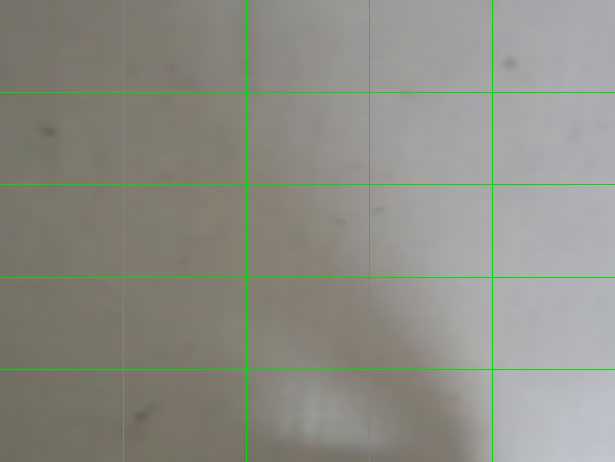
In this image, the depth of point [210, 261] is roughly 75 mm.
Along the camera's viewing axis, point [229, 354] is 79 mm out.
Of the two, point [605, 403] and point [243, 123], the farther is point [605, 403].
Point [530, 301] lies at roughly 93 mm from the camera.
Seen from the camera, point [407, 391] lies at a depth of 90 mm.
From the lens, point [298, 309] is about 80 mm away.
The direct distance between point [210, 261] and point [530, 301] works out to 54 mm.
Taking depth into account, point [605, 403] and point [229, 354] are 79 mm apart.
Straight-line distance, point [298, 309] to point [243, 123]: 24 mm.
